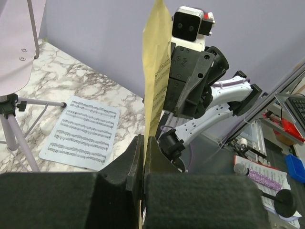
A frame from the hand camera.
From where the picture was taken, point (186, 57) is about 28.2 centimeters away.
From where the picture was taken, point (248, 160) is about 89.2 centimeters away.
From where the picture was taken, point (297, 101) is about 65.9 centimeters away.
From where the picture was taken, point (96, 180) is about 3.9 centimeters away.
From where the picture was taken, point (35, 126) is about 60.9 centimeters away.
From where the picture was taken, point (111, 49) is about 87.3 centimeters away.
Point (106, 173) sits 7.6 centimeters from the camera.
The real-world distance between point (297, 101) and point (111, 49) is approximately 78.4 centimeters.
